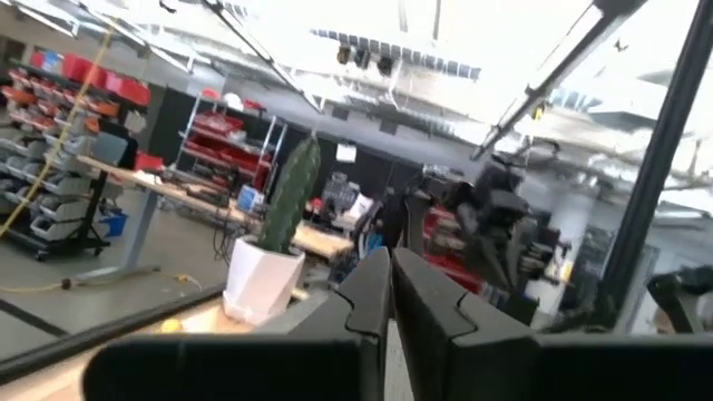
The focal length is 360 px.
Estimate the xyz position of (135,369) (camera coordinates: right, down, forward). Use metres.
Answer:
(-0.022, 0.016, 0.035)

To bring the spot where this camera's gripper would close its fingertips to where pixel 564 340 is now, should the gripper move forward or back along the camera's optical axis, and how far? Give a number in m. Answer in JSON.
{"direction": "back", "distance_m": 0.073}

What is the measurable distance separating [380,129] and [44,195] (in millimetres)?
3511

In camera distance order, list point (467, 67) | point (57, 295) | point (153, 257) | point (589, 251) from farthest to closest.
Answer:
point (589, 251) → point (467, 67) → point (153, 257) → point (57, 295)

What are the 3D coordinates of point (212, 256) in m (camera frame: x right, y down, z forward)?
(-1.498, 0.539, 3.658)

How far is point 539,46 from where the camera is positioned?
3150mm

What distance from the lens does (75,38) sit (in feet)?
15.142

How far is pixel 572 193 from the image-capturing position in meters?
4.386

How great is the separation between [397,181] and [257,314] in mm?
4128

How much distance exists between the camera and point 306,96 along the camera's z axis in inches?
190.63

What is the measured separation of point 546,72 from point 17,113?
151.27 inches

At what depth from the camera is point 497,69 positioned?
3600 millimetres

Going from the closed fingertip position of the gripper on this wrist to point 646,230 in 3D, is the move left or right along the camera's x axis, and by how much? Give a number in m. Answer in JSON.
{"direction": "right", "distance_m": 0.532}

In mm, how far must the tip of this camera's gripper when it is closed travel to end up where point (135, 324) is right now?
558

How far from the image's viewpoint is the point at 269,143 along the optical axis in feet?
15.613

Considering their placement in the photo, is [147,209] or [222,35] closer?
[147,209]

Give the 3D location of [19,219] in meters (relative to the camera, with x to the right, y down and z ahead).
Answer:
(-2.339, 0.112, 2.456)

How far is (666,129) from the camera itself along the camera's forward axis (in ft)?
2.188

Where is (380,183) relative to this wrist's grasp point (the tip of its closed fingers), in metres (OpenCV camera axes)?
(0.263, -0.287, 4.613)

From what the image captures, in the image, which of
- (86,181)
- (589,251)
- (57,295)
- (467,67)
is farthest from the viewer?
(589,251)

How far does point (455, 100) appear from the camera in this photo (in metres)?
4.232

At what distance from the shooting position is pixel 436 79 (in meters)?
4.202

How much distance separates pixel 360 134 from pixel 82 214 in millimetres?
3140

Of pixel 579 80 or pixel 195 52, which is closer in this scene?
pixel 579 80

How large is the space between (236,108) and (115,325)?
4.726m

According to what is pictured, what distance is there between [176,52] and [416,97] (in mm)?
3306

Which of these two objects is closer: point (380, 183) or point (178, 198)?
point (178, 198)
